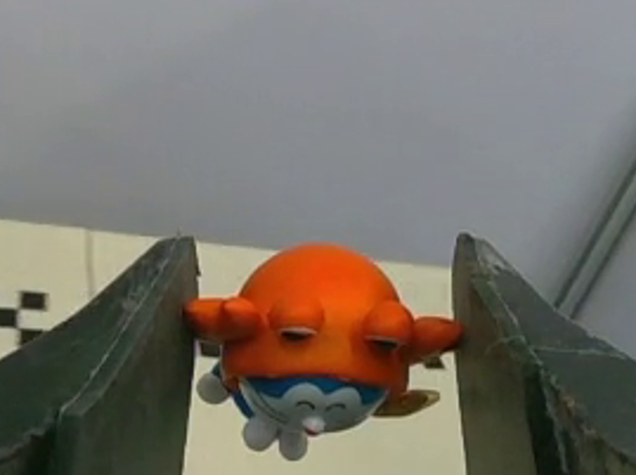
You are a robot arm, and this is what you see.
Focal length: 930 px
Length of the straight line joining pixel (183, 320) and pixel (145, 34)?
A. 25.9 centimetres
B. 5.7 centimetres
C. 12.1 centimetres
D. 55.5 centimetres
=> D. 55.5 centimetres
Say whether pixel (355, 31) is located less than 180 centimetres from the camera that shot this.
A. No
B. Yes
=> B. Yes
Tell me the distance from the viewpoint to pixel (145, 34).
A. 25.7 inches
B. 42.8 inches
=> A. 25.7 inches
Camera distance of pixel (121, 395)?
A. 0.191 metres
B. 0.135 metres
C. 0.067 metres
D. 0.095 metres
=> D. 0.095 metres
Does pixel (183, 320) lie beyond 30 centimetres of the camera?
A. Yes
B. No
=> B. No
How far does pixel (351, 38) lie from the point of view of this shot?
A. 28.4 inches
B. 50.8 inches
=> A. 28.4 inches
